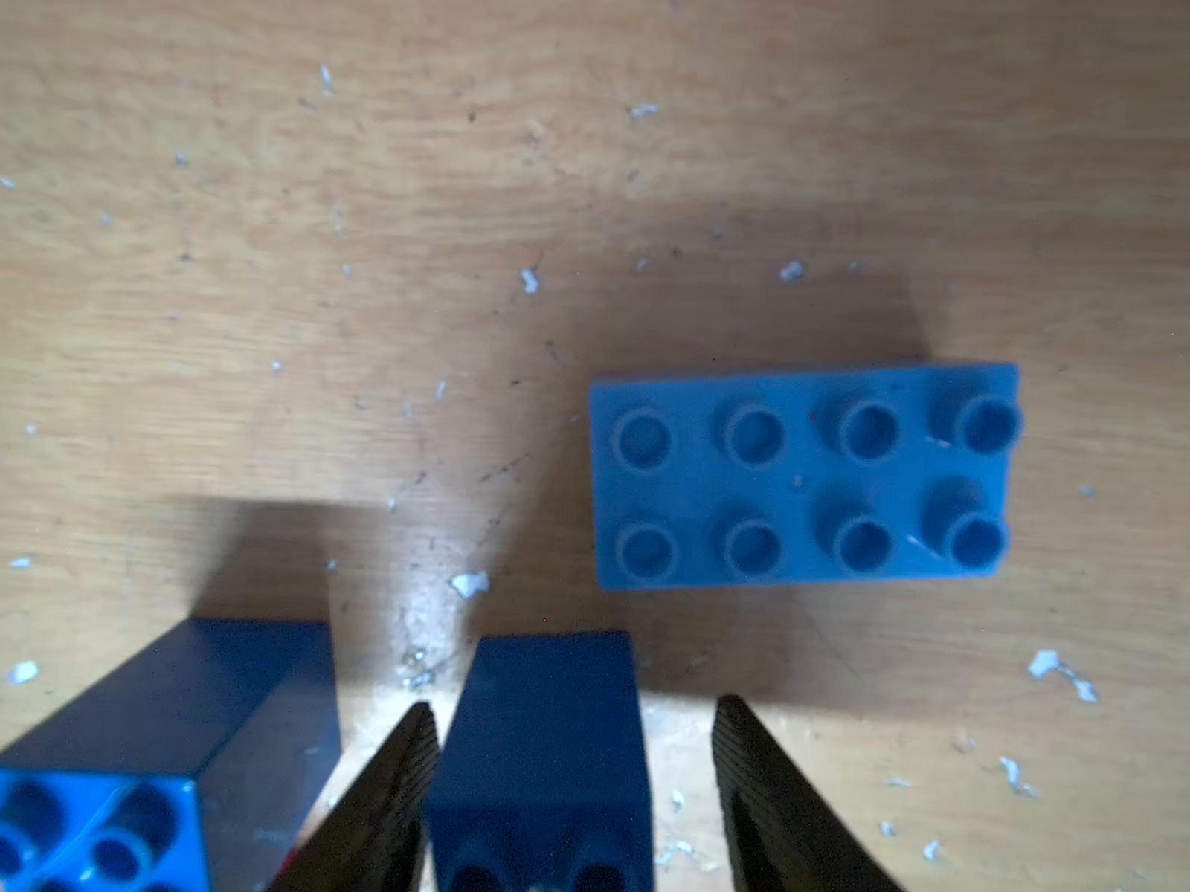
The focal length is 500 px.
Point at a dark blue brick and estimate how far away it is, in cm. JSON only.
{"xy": [544, 757], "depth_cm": 7.2}
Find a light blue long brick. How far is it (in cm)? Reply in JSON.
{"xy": [802, 475], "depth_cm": 7.7}
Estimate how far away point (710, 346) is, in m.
0.091
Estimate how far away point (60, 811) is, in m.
0.071
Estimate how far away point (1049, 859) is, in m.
0.109
